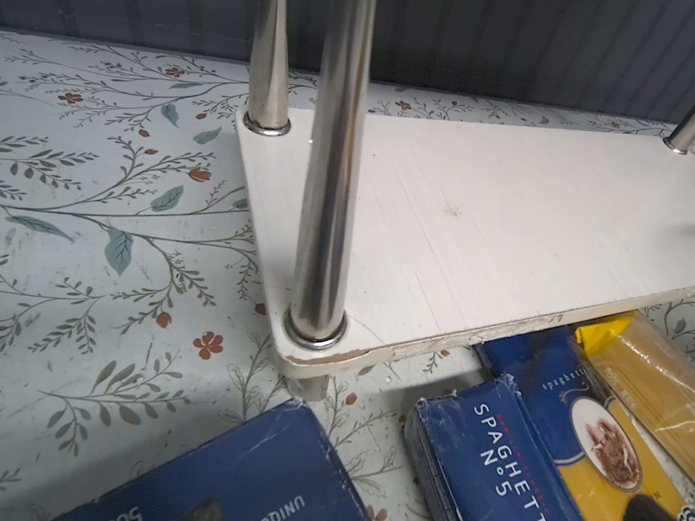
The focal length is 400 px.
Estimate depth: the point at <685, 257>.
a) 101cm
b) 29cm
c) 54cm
b
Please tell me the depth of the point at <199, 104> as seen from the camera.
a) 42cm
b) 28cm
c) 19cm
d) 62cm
a
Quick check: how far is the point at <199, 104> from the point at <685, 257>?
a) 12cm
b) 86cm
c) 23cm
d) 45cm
d
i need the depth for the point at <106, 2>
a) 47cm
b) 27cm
a
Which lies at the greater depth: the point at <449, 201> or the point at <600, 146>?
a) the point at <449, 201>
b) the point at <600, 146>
b
